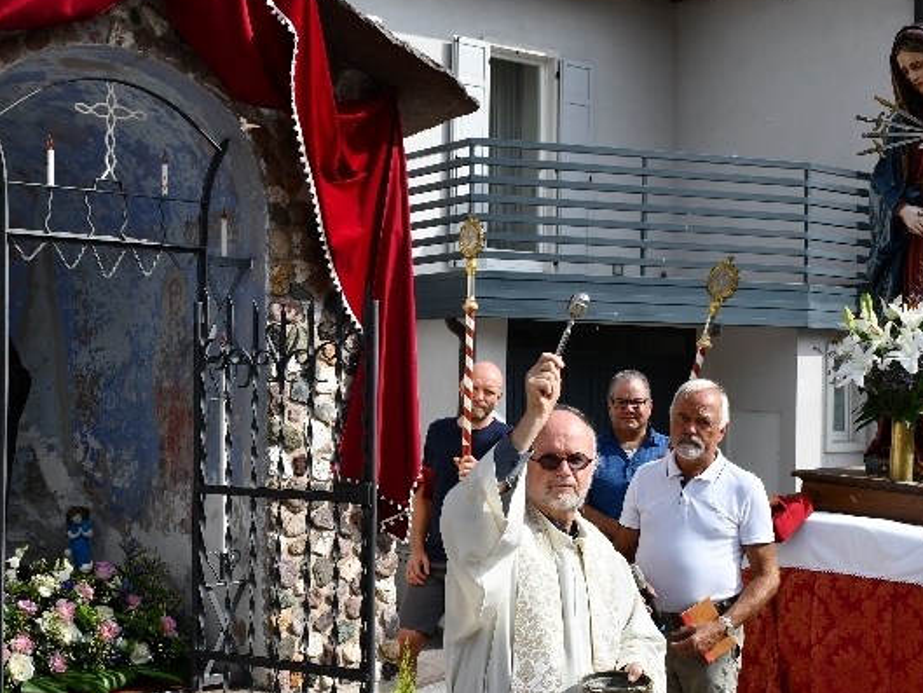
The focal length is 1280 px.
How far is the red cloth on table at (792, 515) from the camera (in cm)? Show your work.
Endpoints: (780, 494), (780, 542)
True size ≈ 21.7 cm
Apparent size = 542 − 494 = 48 px
Depth = focal length × true size ÷ apparent size = 1280 × 21.7 ÷ 48 = 578.7 cm
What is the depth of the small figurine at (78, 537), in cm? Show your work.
Endpoints: (78, 506), (78, 568)
True size ≈ 35.3 cm
Apparent size = 568 − 506 = 62 px
Depth = focal length × true size ÷ apparent size = 1280 × 35.3 ÷ 62 = 728.8 cm
